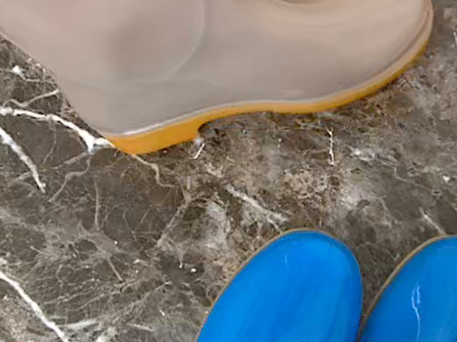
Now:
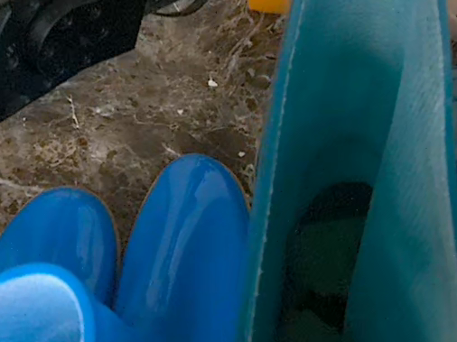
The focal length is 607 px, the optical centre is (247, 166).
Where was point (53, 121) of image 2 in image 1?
[309, 151]
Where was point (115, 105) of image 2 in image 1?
[376, 151]
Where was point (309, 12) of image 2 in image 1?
moved
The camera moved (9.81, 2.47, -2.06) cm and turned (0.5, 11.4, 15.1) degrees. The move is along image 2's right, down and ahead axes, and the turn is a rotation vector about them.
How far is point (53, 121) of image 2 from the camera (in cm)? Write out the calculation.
Match in image 1: (309, 151)
Lens distortion: small
With the camera's turn undone = (309, 151) rotated by (-0.5, -11.4, -15.1) degrees = (184, 156)
Disparity in x = 184 - 53 = 131 px
Pixels from centre = 184 - 247 = -63 px
Depth = (focal length * move right - pixels from centre * move ahead) / disparity = (607 * 9.81 - (-63) * (-2.06)) / 131 = (5954.67 - 129.78) / 131 = 5824.89 / 131 = 44.5 cm
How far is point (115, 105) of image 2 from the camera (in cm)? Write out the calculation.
Match in image 1: (376, 151)
Lens distortion: small
With the camera's turn undone = (376, 151) rotated by (-0.5, -11.4, -15.1) degrees = (247, 140)
Disparity in x = 247 - 115 = 132 px
Pixels from centre = 247 - 247 = 0 px
Depth = (focal length * move right - pixels from centre * move ahead) / disparity = (607 * 9.81 - 0 * (-2.06)) / 132 = (5954.67 - 0) / 132 = 5954.67 / 132 = 45.1 cm
